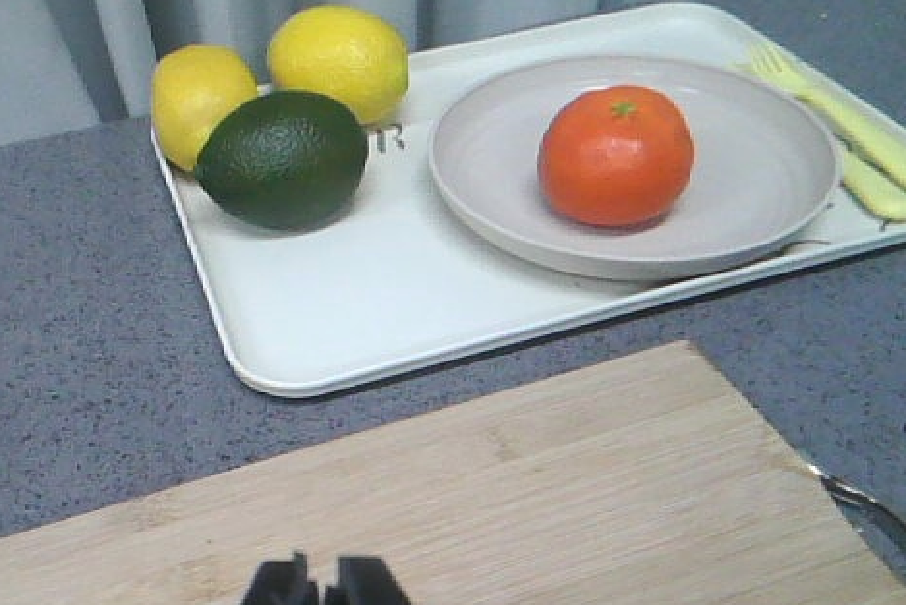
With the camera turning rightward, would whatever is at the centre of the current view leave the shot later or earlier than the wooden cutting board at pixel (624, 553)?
earlier
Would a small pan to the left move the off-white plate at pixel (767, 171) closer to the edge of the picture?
yes
